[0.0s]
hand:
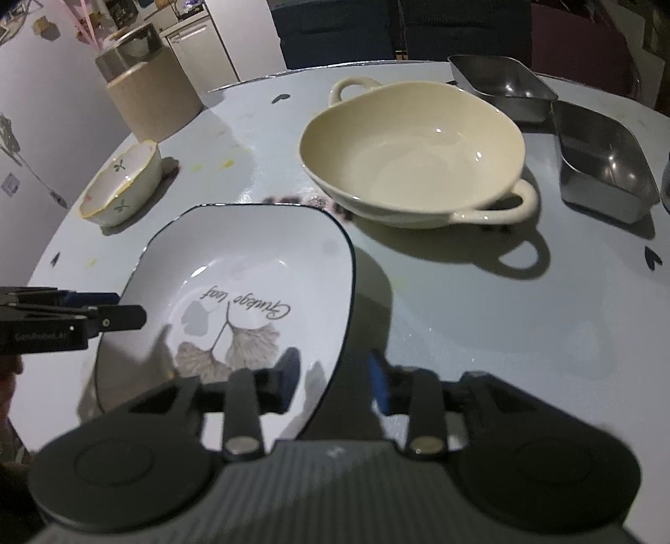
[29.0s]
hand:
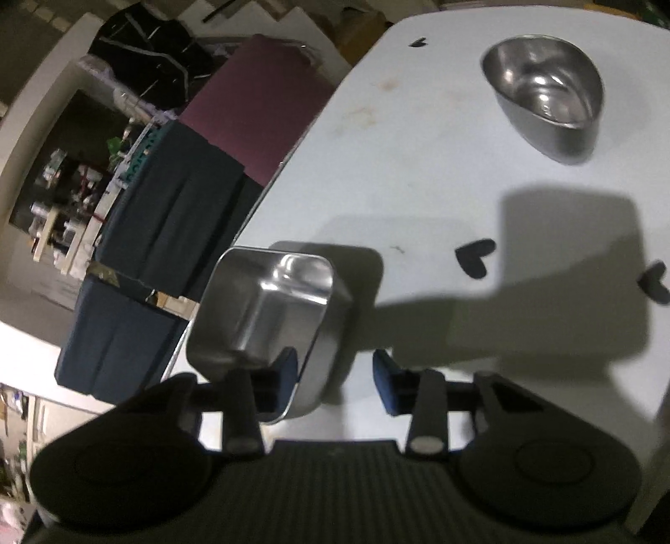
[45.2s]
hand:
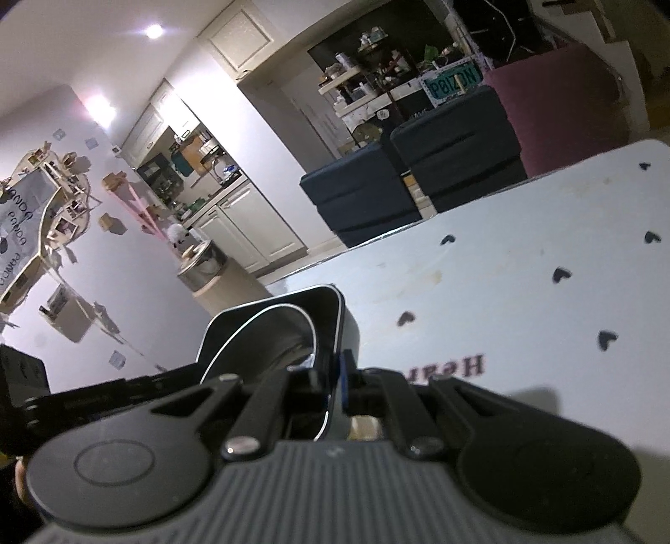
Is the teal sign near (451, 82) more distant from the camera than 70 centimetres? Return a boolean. true
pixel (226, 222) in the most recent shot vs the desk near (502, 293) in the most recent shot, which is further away pixel (226, 222) in the most recent shot
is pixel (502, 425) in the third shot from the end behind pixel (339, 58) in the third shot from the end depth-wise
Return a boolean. false
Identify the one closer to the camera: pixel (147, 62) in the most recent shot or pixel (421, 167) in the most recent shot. pixel (421, 167) in the most recent shot
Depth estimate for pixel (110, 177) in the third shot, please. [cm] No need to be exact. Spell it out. ninety-eight centimetres
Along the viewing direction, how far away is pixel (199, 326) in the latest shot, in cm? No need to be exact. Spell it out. one hundred twenty-one centimetres
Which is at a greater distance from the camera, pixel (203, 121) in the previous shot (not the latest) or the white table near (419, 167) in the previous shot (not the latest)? pixel (203, 121) in the previous shot (not the latest)
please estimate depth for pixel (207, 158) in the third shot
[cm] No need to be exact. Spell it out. two hundred thirty-four centimetres
